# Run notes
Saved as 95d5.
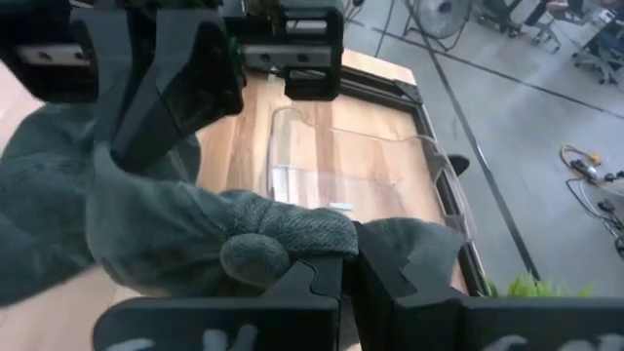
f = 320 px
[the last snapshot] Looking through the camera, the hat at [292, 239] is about 3.6 in away.
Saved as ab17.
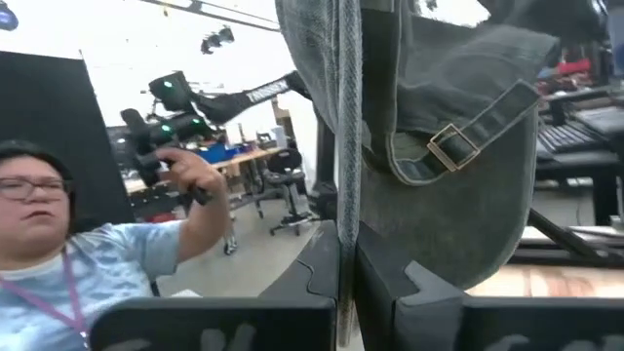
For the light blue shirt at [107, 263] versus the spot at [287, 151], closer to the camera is the light blue shirt at [107, 263].
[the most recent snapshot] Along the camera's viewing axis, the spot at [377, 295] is 2.7 in out.
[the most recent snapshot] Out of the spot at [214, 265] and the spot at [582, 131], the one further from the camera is the spot at [214, 265].
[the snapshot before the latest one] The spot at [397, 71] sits 29.6 in from the camera.
